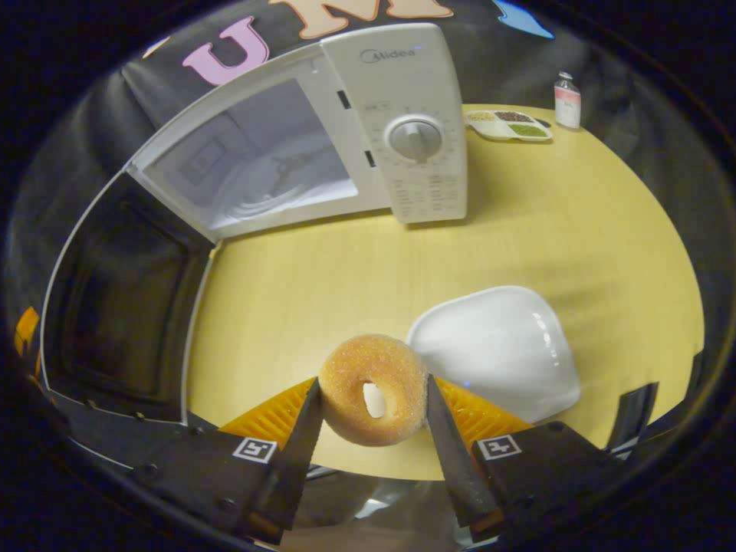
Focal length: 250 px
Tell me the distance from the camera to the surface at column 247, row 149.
41.7 cm

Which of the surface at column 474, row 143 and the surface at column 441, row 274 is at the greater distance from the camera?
the surface at column 474, row 143

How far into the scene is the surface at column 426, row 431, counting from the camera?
16.6 cm

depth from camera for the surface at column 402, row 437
9.8 cm

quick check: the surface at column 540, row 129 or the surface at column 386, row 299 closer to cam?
the surface at column 386, row 299

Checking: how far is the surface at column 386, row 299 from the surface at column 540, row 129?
46.8 cm

